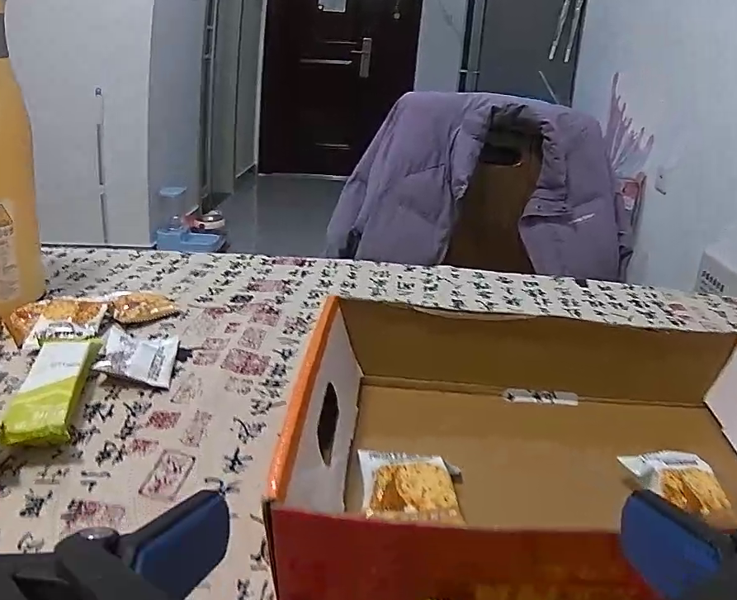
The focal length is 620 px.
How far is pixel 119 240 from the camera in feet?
9.113

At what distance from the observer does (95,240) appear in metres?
2.774

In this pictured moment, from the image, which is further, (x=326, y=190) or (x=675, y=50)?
(x=326, y=190)

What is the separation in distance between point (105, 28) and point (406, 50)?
8.667 ft

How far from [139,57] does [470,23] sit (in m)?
1.619

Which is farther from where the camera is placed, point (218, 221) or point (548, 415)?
point (218, 221)

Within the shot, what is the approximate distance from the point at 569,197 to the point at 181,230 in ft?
7.002

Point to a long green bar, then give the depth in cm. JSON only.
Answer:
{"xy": [44, 393], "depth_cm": 38.5}

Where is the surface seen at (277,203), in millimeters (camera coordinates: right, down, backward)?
(-593, -626, -3964)

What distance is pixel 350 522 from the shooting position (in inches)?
9.04

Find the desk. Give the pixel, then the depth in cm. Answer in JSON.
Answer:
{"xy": [119, 455], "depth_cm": 36.5}

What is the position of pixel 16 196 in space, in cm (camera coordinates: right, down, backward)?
(-34.1, -10.4, -52.1)

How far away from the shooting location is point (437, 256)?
4.119 ft

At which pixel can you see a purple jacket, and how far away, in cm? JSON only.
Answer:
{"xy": [418, 181], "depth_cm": 122.2}

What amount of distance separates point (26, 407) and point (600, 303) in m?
0.582

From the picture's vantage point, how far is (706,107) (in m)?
1.571

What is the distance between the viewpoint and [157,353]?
475mm

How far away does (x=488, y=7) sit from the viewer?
2.805 metres

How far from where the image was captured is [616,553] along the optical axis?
23.0 cm

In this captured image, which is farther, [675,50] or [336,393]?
[675,50]

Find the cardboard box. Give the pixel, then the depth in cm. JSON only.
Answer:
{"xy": [457, 563], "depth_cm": 23.6}
